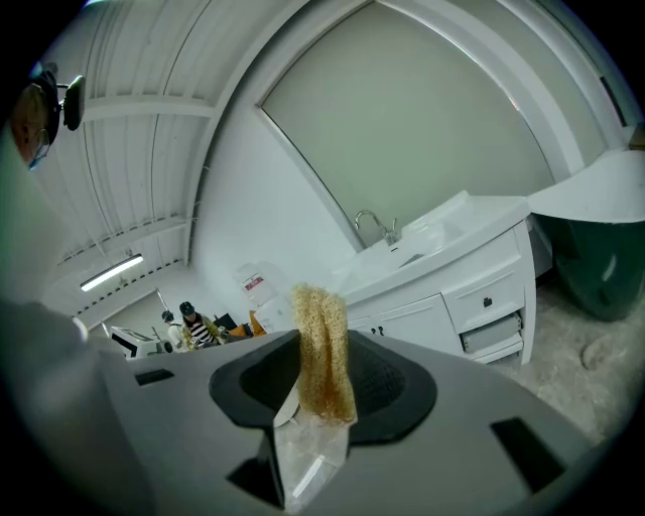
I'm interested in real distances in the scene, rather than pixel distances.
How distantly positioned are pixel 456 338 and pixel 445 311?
151mm

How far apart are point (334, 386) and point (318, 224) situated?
1101 millimetres

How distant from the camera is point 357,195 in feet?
3.53

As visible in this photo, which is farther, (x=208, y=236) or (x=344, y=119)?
(x=208, y=236)

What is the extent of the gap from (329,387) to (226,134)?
219.0cm

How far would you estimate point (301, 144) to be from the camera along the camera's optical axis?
1128 millimetres

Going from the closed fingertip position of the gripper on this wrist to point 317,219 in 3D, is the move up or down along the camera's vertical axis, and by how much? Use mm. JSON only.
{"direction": "up", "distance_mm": 342}

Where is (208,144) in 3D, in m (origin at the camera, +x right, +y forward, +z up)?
(-1.349, 1.286, 1.329)

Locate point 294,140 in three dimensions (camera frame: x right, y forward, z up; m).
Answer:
(-0.249, 1.142, 1.037)

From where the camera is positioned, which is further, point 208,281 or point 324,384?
point 208,281

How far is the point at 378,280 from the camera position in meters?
0.52

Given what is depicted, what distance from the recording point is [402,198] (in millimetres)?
937

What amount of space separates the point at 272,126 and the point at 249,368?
1706 mm

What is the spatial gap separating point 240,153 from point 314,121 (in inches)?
32.52

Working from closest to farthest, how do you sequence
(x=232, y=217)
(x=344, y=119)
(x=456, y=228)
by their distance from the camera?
1. (x=456, y=228)
2. (x=344, y=119)
3. (x=232, y=217)

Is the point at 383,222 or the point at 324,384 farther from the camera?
the point at 383,222

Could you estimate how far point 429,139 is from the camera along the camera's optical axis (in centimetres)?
71.2

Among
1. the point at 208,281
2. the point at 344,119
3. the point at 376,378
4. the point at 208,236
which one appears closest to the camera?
the point at 376,378

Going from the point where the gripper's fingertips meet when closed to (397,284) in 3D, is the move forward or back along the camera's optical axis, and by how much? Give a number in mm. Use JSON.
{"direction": "forward", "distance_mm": 382}

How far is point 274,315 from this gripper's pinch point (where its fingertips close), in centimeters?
162.5

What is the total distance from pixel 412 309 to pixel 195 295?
4.58 metres

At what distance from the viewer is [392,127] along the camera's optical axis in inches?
30.90

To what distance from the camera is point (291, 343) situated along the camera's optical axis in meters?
0.09

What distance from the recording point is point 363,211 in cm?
84.8

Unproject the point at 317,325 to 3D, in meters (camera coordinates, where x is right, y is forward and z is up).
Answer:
(-0.004, 0.104, -0.049)

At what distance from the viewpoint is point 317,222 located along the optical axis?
1.14 metres

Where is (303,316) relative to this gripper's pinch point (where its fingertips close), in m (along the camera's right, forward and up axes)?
(-0.007, 0.000, 0.009)
